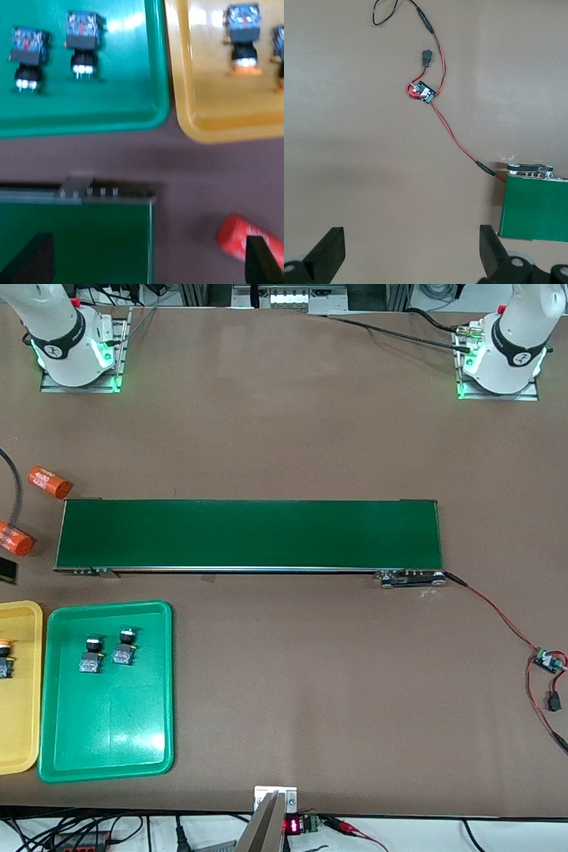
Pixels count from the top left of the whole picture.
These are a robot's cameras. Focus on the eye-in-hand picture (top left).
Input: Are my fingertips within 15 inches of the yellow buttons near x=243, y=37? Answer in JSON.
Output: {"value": true}
